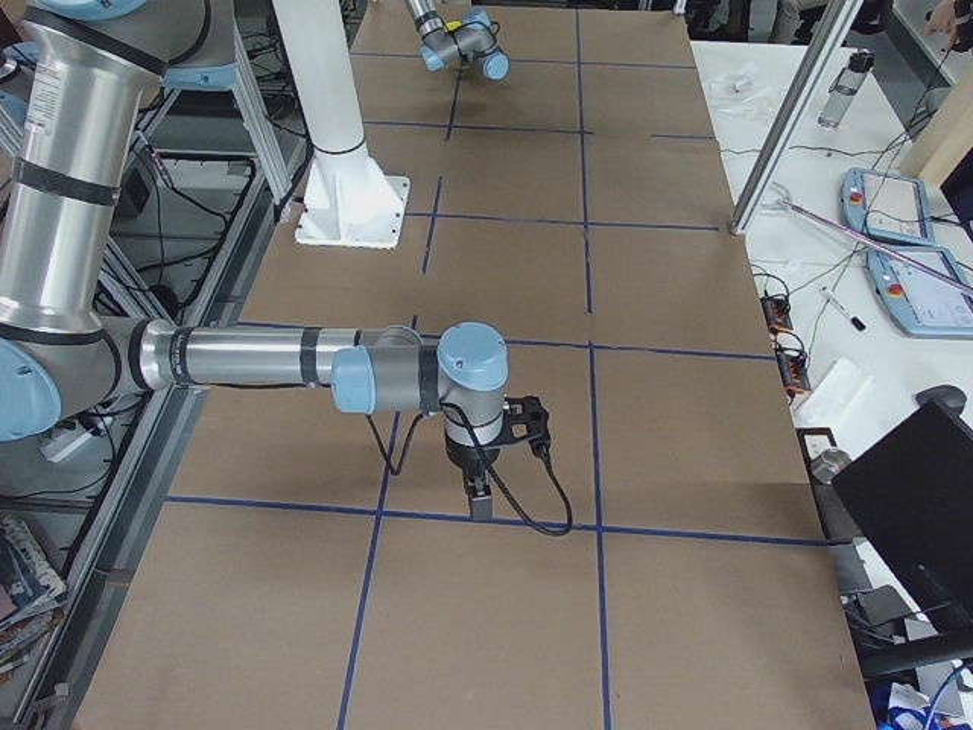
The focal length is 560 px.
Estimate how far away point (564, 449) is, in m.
1.09
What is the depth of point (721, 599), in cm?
93.8
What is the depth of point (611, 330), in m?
1.27
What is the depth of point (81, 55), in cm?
51.8
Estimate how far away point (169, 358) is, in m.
0.71
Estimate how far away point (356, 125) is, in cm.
125.1
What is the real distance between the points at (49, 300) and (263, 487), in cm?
57.1
